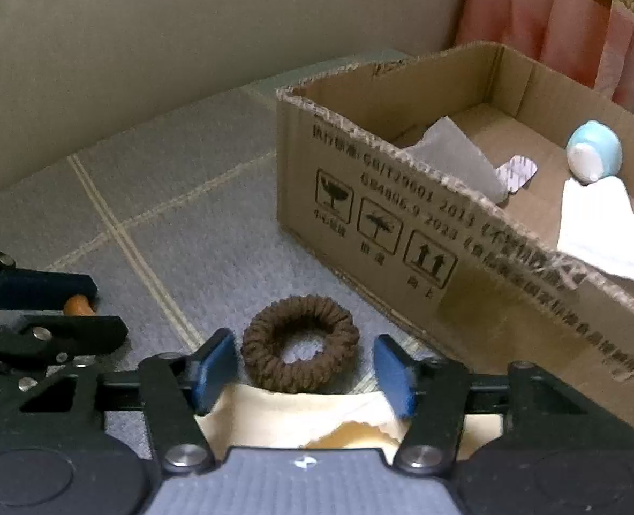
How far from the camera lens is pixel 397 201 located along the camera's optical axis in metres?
0.141

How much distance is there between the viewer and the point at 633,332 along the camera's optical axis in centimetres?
9.2

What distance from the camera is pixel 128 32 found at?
240 millimetres

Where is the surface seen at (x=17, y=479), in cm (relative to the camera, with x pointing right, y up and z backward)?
(-4.5, -3.4, -4.0)

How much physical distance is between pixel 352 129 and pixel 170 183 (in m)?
0.139

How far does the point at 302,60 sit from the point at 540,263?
36.0cm

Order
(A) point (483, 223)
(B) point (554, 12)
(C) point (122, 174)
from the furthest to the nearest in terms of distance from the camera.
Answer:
(B) point (554, 12) > (C) point (122, 174) > (A) point (483, 223)

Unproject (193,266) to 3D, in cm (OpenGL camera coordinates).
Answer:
(-6.1, -0.5, -19.3)

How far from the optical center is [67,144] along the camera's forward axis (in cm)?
25.4

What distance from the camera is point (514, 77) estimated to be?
0.290 meters

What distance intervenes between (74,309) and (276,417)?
0.100 m

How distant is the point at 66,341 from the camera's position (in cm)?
12.3

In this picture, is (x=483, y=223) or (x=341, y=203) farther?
(x=341, y=203)

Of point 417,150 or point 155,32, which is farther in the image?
point 155,32

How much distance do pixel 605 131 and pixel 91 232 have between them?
1.162ft

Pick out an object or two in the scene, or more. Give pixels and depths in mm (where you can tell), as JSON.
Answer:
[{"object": "grey cloth", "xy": [458, 155], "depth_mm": 212}, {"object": "white cloth", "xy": [624, 244], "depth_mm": 180}, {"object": "pale yellow cloth", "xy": [291, 417], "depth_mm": 134}, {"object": "brown knitted hair ring", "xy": [300, 343]}, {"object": "cardboard box", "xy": [426, 228], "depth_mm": 138}, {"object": "light blue plush toy", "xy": [591, 150], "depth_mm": 230}]

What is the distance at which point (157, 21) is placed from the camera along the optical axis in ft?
0.821

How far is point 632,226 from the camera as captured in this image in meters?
0.190
